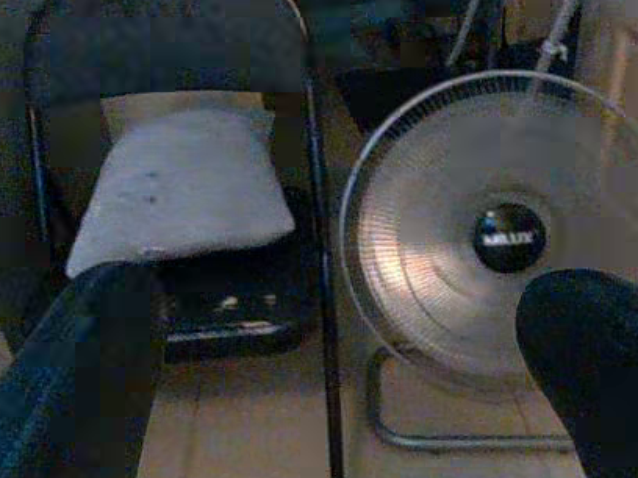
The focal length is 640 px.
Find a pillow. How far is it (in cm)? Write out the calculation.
Position in the image: (186, 186)
Endpoints: (91, 200), (273, 169)
Span in pixels = √((273 - 91)² + (200 - 169)²) = 185 px
Actual span ≈ 24.2 cm
Distance = focal length × actual span / span in pixels = 640 × 24.2 / 185 = 83.7 cm
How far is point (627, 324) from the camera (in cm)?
7.8
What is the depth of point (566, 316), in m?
0.091
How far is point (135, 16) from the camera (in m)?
0.884
